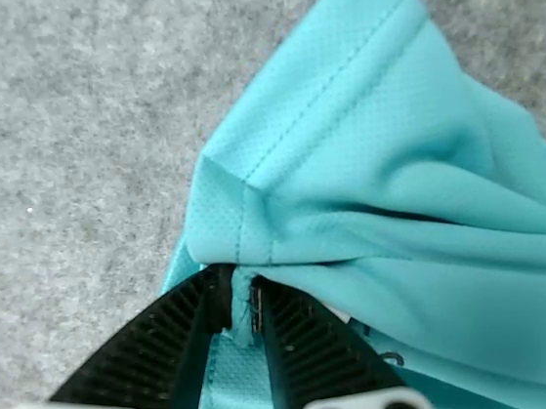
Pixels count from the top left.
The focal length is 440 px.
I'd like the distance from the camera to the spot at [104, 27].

0.115 m

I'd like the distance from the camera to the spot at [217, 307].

0.114 m

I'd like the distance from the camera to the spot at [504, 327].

0.114 m

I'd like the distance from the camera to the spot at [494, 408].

0.121 m

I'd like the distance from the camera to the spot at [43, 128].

0.120 m

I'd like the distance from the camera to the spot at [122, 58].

0.116 m

